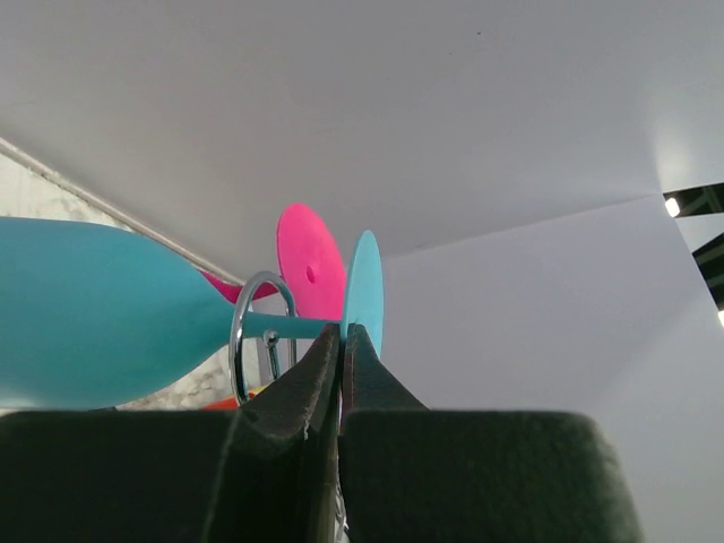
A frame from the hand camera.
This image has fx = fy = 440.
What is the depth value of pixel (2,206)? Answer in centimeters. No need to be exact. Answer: about 44 centimeters
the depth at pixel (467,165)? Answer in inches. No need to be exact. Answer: about 26 inches
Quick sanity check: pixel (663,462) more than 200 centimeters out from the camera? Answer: no
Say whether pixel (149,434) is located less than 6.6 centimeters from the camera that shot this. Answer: yes
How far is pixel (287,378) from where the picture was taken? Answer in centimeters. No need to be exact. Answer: about 10 centimeters
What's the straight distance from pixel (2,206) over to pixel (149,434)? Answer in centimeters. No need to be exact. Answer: about 54 centimeters
